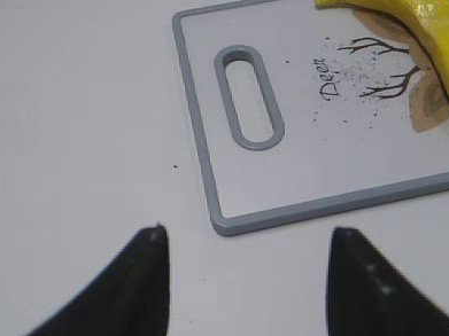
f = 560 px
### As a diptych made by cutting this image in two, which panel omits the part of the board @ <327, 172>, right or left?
Left

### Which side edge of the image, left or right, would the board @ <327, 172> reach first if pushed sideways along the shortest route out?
Right

